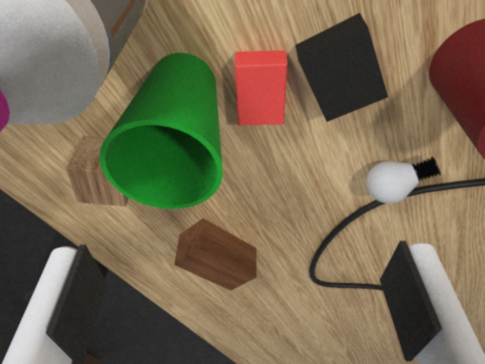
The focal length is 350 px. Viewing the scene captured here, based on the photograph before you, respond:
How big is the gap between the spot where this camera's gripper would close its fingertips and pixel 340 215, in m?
0.267

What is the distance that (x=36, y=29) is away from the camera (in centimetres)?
11.4

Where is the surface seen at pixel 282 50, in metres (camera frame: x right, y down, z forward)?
(0.027, -0.088, 0.233)

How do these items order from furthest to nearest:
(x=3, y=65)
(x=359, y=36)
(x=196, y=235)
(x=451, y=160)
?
(x=196, y=235) > (x=451, y=160) > (x=359, y=36) > (x=3, y=65)

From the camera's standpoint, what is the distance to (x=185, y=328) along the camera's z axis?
6.870 feet

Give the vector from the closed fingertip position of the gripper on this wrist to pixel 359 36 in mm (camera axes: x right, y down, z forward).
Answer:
(68, -111, 94)

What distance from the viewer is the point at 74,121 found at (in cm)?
27.9

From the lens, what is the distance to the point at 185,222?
369mm

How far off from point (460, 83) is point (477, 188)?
16.4 centimetres

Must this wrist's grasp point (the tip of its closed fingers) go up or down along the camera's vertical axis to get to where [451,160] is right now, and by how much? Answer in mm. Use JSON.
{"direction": "up", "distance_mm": 44}

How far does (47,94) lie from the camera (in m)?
0.124

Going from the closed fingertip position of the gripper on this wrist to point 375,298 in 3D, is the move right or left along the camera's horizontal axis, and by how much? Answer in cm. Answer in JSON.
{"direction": "right", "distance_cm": 18.4}

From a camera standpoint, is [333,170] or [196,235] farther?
[196,235]

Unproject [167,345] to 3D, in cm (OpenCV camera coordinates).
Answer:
(-49.0, 107.2, 229.5)

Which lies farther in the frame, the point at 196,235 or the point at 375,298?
the point at 375,298

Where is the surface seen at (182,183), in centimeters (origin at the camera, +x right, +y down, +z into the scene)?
(-3.8, 0.1, 22.0)

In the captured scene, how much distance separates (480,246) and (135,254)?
396 mm

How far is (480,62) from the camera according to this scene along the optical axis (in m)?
0.197

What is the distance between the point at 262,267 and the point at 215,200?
136 mm

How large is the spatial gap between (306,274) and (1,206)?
4.284 ft

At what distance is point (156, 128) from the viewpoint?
0.241 meters

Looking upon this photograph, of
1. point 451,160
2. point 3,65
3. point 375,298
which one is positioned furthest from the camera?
point 375,298

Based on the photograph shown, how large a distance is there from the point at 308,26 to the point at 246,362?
25.44 inches

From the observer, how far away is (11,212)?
1.329 m

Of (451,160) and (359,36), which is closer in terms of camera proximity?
(359,36)

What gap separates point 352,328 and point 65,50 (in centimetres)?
57.3

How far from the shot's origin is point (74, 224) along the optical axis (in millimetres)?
376
